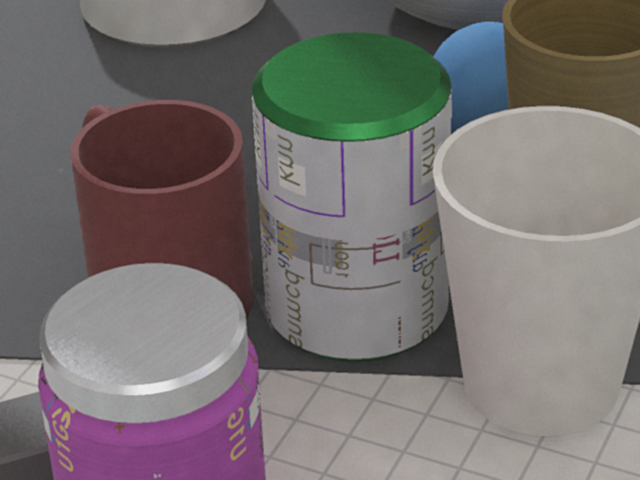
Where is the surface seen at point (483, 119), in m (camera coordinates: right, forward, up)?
(0.060, 0.628, 0.044)

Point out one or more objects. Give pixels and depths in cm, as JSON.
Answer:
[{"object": "cup", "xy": [542, 289], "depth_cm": 58.2}, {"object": "jar", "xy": [150, 379], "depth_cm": 51.2}]

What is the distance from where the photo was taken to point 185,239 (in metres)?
0.65

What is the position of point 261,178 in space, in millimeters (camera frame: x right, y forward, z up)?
(-22, 646, 23)

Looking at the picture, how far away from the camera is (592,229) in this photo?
2.125 ft

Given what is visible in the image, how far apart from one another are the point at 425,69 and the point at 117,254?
0.14 m

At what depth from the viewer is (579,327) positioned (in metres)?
0.59

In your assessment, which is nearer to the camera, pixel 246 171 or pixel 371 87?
pixel 371 87

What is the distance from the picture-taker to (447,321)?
69.1cm

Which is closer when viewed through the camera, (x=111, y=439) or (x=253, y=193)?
(x=111, y=439)

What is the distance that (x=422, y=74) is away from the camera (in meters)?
0.63

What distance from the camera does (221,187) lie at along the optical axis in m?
0.65

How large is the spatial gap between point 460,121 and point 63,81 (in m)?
0.21

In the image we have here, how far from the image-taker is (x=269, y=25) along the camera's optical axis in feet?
2.93

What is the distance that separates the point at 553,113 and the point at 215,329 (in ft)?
0.57

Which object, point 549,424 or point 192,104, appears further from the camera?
point 192,104

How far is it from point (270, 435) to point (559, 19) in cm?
20.5

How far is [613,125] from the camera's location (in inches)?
24.58
